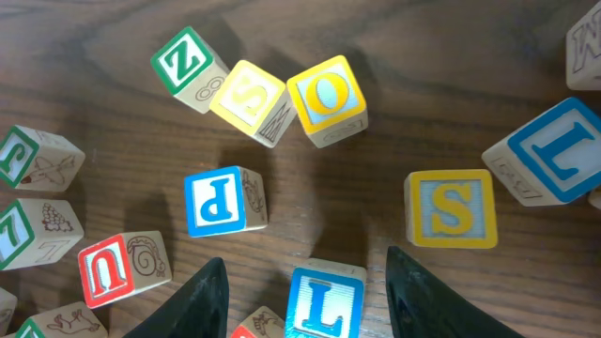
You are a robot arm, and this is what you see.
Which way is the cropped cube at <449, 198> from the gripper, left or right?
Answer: right
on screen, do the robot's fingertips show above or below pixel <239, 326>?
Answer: above
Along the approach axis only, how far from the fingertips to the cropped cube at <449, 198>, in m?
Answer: 0.032 m
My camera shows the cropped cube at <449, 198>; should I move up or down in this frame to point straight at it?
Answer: up
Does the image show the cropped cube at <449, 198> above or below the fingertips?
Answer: above
